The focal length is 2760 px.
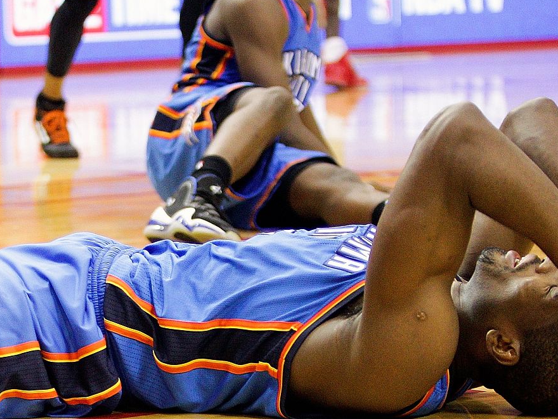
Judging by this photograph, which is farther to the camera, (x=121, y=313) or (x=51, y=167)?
(x=51, y=167)

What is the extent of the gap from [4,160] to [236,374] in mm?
6454

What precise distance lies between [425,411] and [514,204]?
47 cm

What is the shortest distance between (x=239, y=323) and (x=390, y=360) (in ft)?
1.16

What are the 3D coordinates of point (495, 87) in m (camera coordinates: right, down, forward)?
(1.12, -0.63, 14.38)

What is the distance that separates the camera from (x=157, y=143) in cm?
737

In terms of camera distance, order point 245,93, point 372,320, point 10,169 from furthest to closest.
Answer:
point 10,169
point 245,93
point 372,320

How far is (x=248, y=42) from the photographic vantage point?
23.6 feet

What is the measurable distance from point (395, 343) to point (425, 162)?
0.23 meters

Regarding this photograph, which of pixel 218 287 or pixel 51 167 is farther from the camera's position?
pixel 51 167

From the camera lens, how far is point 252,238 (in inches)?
160

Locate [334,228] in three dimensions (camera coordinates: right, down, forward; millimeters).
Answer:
(84, 28, 4207)

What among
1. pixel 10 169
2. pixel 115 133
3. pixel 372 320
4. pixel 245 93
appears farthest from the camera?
pixel 115 133

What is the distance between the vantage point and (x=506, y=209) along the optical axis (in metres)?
3.43

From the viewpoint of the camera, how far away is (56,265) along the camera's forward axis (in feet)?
13.0

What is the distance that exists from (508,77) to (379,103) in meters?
2.21

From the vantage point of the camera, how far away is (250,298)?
12.6 ft

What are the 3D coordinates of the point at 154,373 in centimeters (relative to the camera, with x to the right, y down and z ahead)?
(-17, 23, 385)

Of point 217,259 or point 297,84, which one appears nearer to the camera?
point 217,259

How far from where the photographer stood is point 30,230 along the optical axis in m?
6.94

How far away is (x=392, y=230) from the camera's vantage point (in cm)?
347

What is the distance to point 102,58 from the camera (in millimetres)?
19280

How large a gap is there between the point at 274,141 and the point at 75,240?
112 inches
